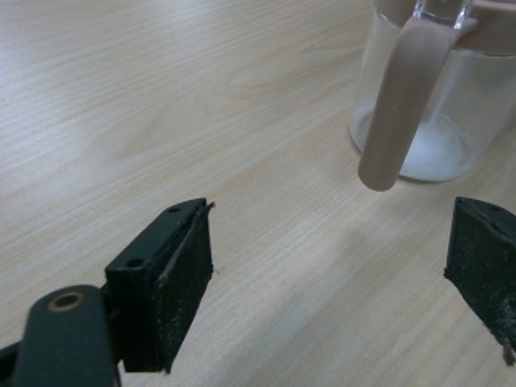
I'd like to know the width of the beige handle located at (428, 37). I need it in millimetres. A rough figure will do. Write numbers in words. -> seventeen millimetres
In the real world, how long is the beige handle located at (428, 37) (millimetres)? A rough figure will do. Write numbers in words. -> sixty-seven millimetres
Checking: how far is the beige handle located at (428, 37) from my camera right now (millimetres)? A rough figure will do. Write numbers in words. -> one hundred twelve millimetres
